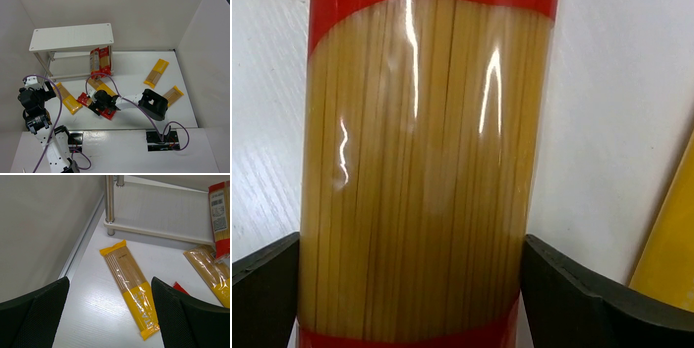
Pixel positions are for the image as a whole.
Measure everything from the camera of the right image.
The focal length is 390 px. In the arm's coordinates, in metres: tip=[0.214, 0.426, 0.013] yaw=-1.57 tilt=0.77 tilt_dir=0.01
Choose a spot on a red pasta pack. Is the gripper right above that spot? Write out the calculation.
Red pasta pack: at (423, 207)
Spot straight below the gripper: (411, 243)
Offset right in the image ≈ 0.006 m
Offset up in the image ≈ 0.019 m
Image right, in the arm's axes = (cos(yaw), sin(yaw)) = (cos(-1.57), sin(-1.57)) = (0.001, -1.000)
Image up, in the arm's axes = (-sin(yaw), cos(yaw)) = (1.000, 0.001)
Move = offset right × image right + offset up × image up = 0.006 × (0.001, -1.000) + 0.019 × (1.000, 0.001) = (0.019, -0.006) m
Target = tip + move = (0.214, 0.426) + (0.019, -0.006) = (0.233, 0.420) m
Length of the move = √(0.019² + (-0.006)²) = 0.01992 m
Lined up (within 0.02 m)? 0.01992 < 0.02, so yes
